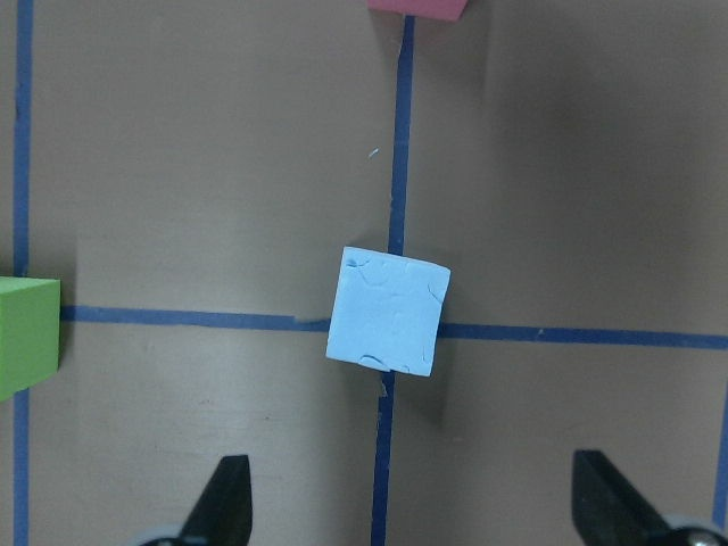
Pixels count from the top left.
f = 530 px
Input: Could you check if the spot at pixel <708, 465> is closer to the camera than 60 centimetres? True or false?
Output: True
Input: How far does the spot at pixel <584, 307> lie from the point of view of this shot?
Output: 34.8 centimetres
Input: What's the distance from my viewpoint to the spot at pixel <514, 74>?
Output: 33.5 centimetres
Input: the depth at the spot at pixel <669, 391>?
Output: 35.5 centimetres
